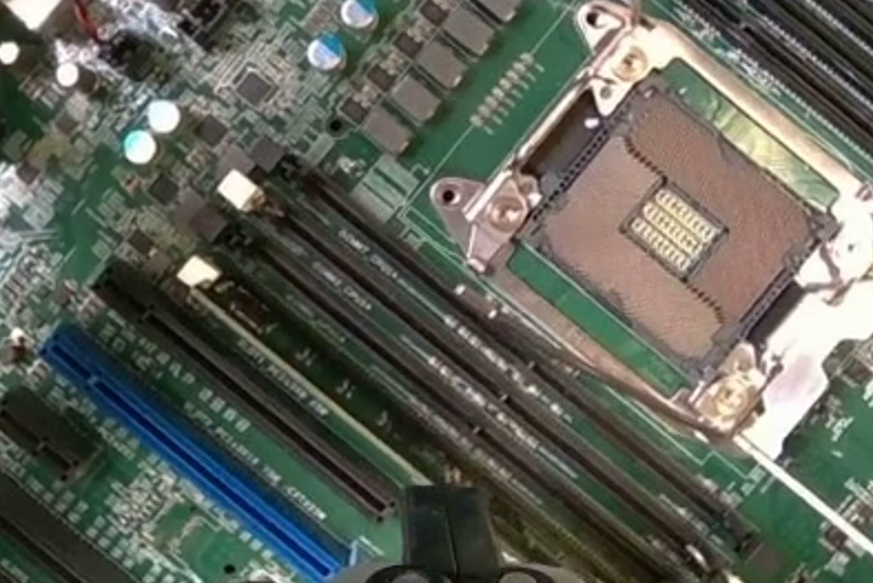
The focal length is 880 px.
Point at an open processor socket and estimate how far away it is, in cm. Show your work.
Pixel: (676, 224)
Edges: (543, 119), (824, 356)
Apparent span = √((824 − 543)² + (356 − 119)²) = 368 px
Physical span ≈ 8.6 cm
Distance = focal length × physical span ÷ apparent span = 880 × 8.6 ÷ 368 = 20.6 cm
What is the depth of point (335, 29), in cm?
21.6
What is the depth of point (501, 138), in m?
0.215
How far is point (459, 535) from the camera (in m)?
0.125
